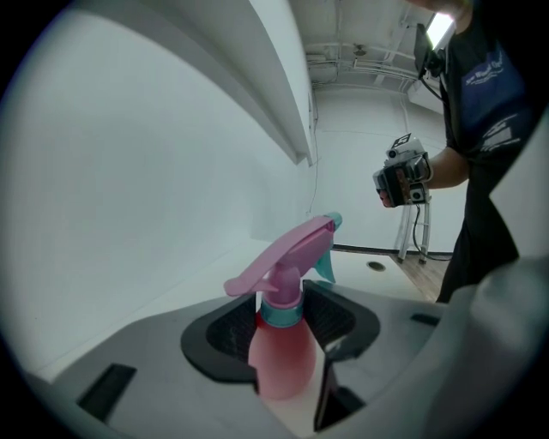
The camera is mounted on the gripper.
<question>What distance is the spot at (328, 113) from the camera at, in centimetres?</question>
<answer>about 184.9cm</answer>
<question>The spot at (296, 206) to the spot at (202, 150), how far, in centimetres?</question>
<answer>about 141.1cm</answer>
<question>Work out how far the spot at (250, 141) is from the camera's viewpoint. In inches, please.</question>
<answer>about 20.1in</answer>
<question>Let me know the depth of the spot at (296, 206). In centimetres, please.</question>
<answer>about 163.1cm</answer>
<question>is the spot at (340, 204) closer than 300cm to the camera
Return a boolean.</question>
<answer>true</answer>
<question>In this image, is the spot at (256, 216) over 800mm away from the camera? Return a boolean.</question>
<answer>false</answer>
